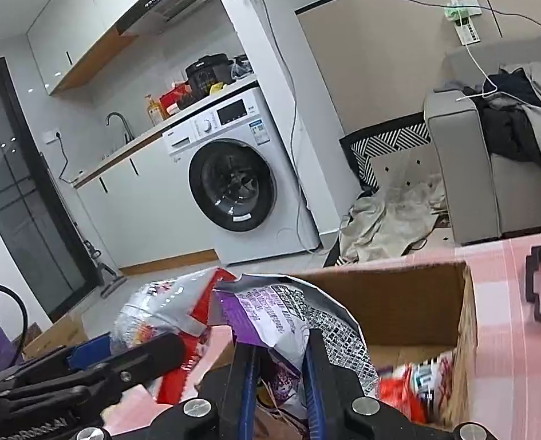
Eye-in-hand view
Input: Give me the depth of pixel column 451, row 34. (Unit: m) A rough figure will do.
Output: 1.7
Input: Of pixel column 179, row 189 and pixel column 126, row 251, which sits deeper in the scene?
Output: pixel column 126, row 251
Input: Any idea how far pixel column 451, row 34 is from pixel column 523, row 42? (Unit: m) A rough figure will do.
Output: 0.4
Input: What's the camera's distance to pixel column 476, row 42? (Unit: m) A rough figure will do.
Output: 1.6
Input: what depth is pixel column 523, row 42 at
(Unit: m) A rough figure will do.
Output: 1.4
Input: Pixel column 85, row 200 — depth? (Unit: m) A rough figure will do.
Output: 2.8
